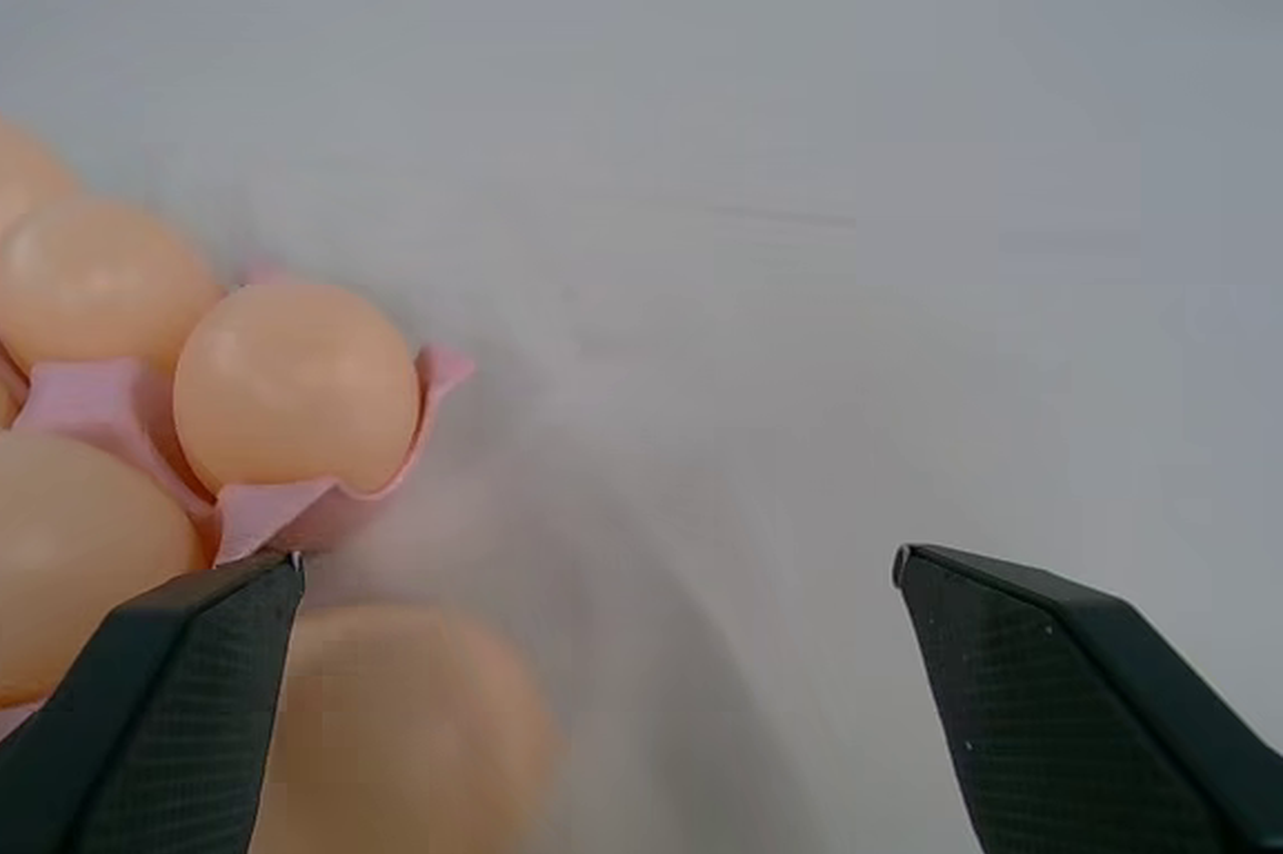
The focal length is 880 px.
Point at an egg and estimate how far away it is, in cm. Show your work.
Pixel: (296, 379)
Edges: (174, 385), (419, 389)
Span in pixels = sqrt((419 - 174)^2 + (389 - 385)^2) = 245 px
True span: about 4.0 cm
Distance = focal length * true span / span in pixels = 880 * 4.0 / 245 = 14.4 cm
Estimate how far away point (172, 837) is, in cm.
6.7
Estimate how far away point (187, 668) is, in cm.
7.0
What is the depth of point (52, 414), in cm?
14.4
